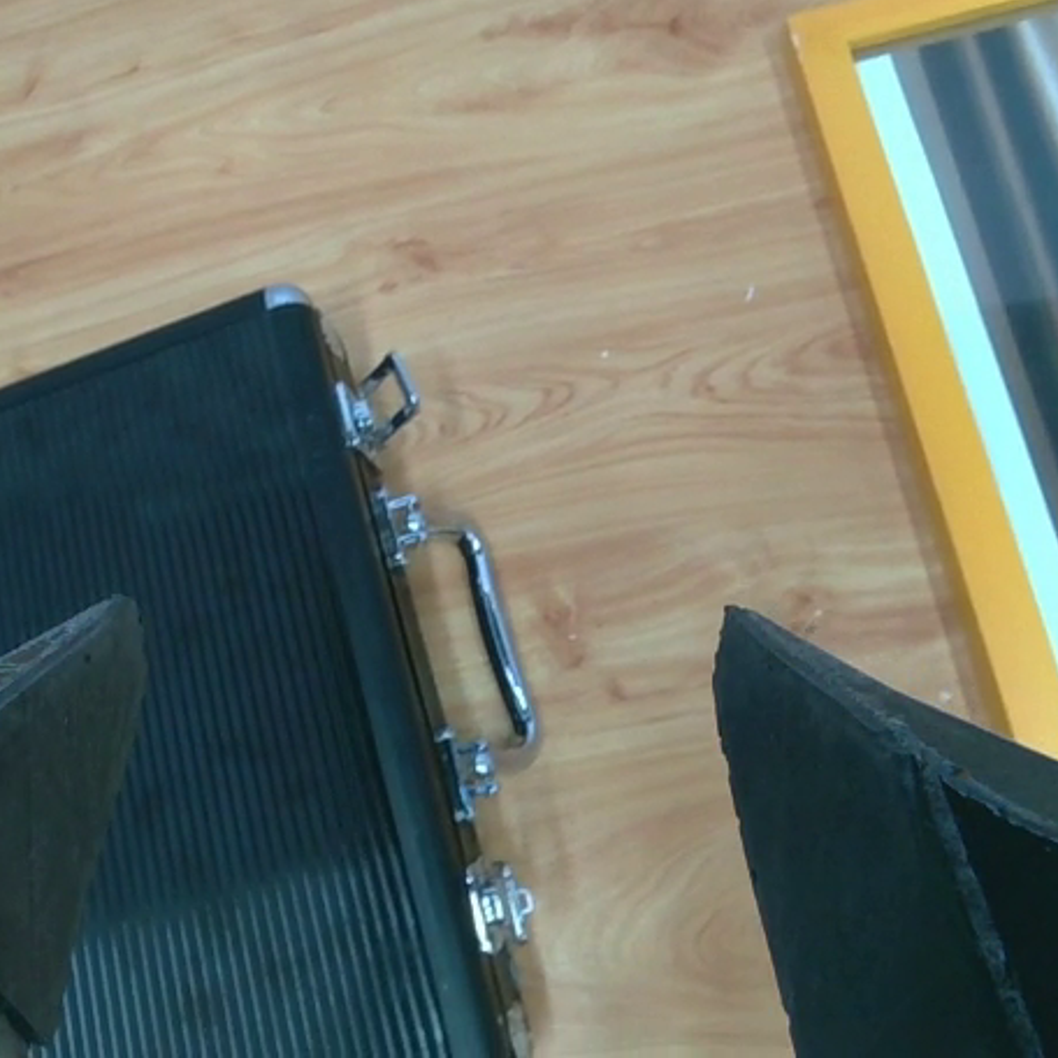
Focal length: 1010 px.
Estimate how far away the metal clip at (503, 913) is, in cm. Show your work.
Physical size ≈ 2.8 cm
Edges: (494, 861), (510, 948)
Size in pixels = √((510 − 494)² + (948 − 861)²) = 88 px
Depth = focal length × physical size / size in pixels = 1010 × 2.8 / 88 = 32.1 cm
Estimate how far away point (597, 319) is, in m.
0.425
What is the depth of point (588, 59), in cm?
46.2
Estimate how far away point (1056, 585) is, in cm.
35.1
